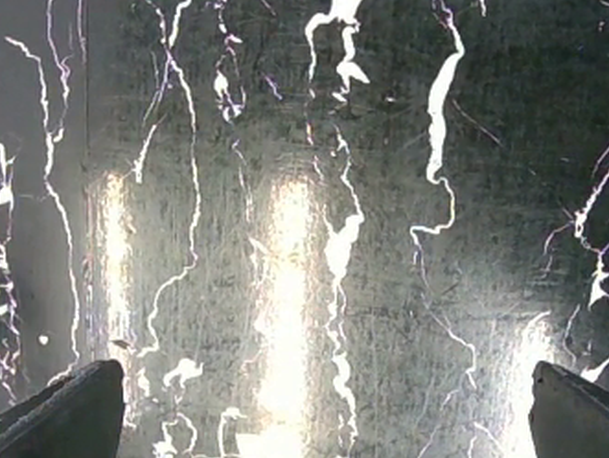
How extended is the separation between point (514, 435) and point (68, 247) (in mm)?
222

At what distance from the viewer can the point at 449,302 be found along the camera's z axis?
0.940 feet

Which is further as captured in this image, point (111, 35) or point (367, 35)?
point (111, 35)

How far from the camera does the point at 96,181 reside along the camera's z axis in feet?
1.112

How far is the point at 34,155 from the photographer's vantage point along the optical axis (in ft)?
1.146

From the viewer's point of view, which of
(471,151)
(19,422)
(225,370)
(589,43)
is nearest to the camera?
(19,422)

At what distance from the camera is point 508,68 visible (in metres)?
0.266

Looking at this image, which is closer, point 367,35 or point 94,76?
point 367,35

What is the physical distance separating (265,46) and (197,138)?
0.050m

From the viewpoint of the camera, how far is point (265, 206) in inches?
12.18

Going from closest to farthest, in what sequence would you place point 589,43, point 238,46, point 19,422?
point 19,422
point 589,43
point 238,46

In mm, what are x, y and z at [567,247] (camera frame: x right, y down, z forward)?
(99, 7, 267)

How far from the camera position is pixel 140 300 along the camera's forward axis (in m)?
0.341

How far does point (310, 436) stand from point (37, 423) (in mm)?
225

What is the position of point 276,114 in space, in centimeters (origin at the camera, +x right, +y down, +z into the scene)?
(-1.1, -4.6, 30.1)

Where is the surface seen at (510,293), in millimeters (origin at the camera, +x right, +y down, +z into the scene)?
(80, 25, 277)

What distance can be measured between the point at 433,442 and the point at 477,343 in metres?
0.049

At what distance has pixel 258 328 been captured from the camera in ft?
1.049

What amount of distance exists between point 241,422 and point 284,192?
11.0 cm

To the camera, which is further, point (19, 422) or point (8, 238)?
point (8, 238)

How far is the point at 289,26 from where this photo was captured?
0.963 ft

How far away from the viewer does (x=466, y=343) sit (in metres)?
0.286

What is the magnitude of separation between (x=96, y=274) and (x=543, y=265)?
8.09 inches
